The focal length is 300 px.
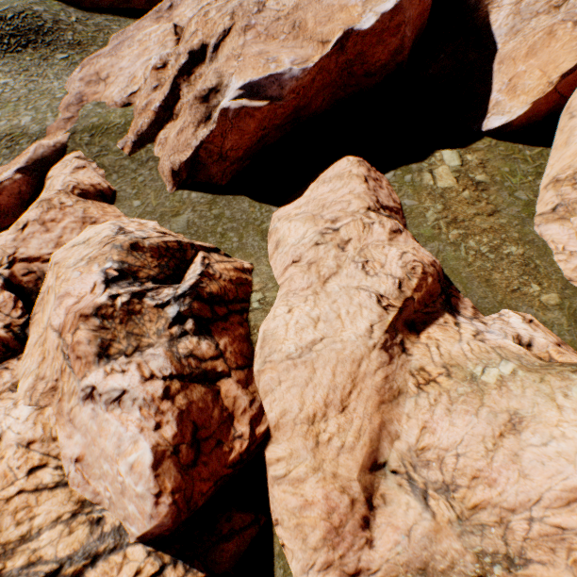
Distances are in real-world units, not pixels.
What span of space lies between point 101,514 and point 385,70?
1506 inches

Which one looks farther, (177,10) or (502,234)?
(177,10)

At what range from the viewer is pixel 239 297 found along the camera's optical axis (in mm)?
17898

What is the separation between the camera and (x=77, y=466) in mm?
13277

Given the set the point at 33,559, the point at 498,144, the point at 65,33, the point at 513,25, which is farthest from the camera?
the point at 65,33

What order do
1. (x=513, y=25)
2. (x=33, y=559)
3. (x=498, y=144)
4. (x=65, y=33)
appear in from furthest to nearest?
1. (x=65, y=33)
2. (x=513, y=25)
3. (x=498, y=144)
4. (x=33, y=559)

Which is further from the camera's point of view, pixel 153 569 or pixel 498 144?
pixel 498 144

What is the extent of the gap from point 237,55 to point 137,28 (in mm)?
25578

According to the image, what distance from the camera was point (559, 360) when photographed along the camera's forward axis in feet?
48.4

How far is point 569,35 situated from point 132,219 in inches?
1433

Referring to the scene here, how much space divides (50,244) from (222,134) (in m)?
14.5

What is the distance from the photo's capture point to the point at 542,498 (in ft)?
33.5

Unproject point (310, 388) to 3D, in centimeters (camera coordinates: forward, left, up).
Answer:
(1425, -103, -474)

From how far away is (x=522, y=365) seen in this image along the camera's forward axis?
13065mm

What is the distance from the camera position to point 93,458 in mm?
13280

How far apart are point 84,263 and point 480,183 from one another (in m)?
27.4

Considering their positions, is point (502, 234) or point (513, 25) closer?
point (502, 234)

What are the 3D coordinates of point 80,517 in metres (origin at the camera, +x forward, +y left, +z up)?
(12.27, 8.57, -9.41)

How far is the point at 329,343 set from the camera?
15192 millimetres

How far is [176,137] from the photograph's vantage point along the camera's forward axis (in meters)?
25.0

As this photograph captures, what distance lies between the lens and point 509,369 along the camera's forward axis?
42.5 ft

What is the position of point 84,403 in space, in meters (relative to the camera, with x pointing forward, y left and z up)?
(13.63, 9.33, -5.27)

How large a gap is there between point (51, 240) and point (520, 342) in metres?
29.6
